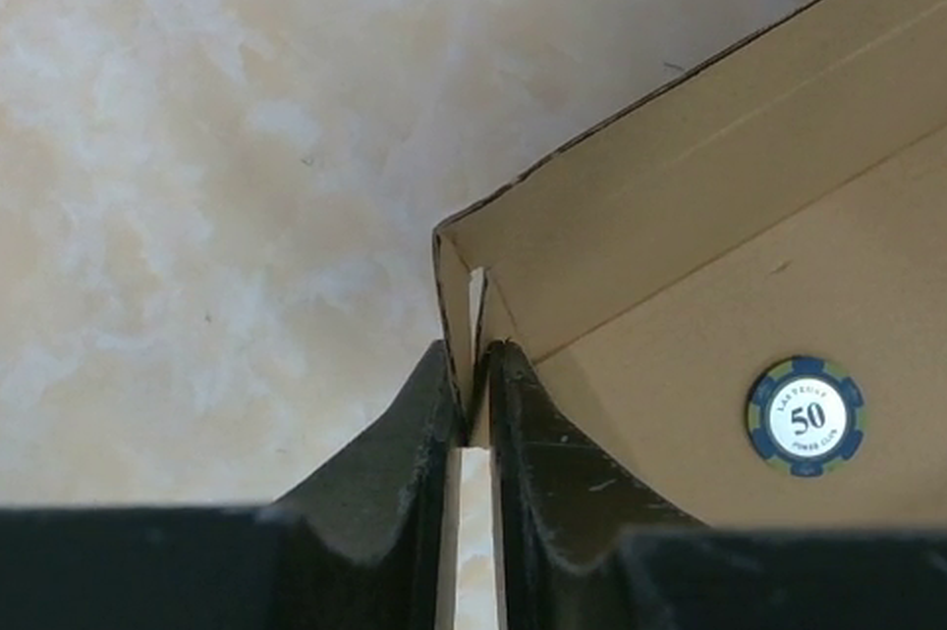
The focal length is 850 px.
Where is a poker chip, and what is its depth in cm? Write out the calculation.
Location: (806, 411)
Edge pixels: (805, 356), (805, 475)
Size in the image = 475 - 356 = 119 px
Real size: about 4.0 cm
Distance from the camera = focal length * real size / size in the image = 850 * 4.0 / 119 = 28.6 cm
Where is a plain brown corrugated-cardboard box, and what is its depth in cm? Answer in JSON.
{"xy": [875, 201], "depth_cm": 28.8}
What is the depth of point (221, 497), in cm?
28.7
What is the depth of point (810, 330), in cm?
28.8
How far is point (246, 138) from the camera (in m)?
0.290
